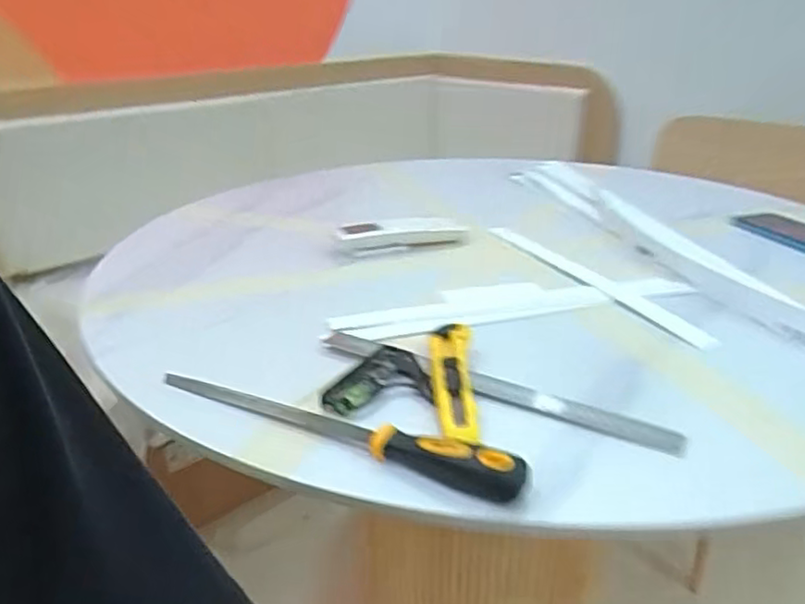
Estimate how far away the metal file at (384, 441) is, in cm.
46.8
